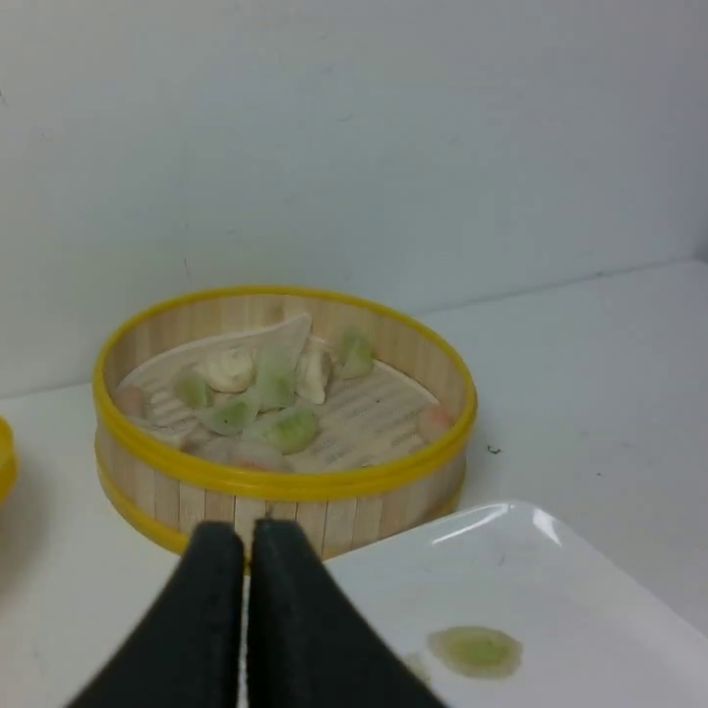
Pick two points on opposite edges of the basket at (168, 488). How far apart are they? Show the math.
True size ~ 23.9 cm
Edges: (97, 414), (471, 429)
Size in the image = sqrt((471 - 97)**2 + (429 - 414)**2) = 374 px
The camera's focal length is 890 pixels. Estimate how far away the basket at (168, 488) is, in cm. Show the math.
Depth = focal length * true size / size in the image = 890 * 23.9 / 374 = 56.9 cm
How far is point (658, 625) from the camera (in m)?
0.505
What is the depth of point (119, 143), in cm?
63.6
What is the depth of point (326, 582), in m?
0.095
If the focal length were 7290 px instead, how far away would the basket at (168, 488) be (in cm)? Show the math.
Depth = focal length * true size / size in the image = 7290 * 23.9 / 374 = 465.9 cm
